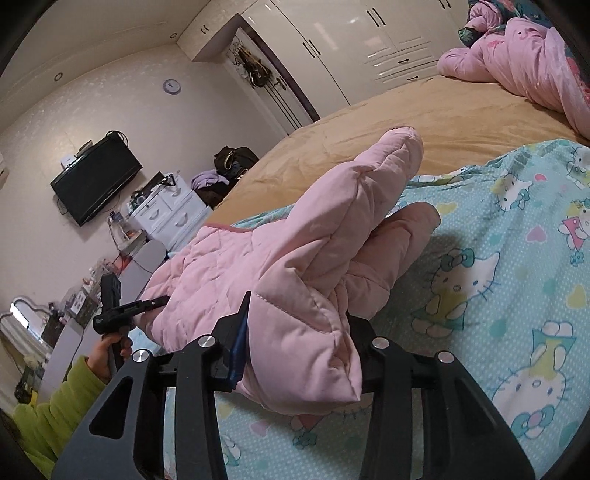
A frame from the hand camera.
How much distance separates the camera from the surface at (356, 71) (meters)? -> The camera is 1.819 m from the surface at (356, 71).
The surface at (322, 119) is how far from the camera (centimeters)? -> About 147.0 cm.
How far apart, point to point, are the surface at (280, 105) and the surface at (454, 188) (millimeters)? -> approx 3159 mm
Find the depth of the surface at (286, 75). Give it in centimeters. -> About 217.7 cm.
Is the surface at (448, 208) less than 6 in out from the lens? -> No
